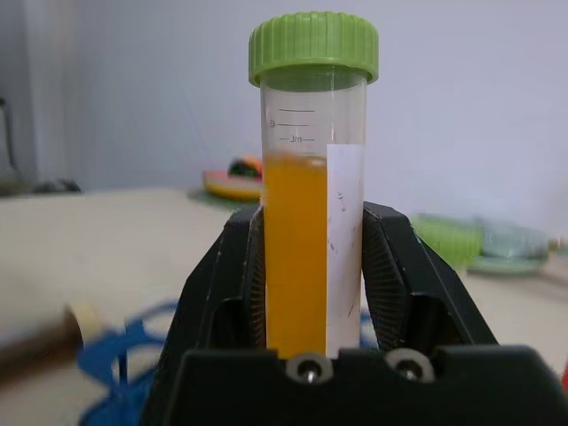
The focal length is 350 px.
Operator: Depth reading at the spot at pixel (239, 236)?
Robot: approximately 8.2 centimeters
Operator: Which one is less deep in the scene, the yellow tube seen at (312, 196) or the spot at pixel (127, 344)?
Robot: the yellow tube seen at (312, 196)
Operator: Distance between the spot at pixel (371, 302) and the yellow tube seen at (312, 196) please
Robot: approximately 3.1 centimeters
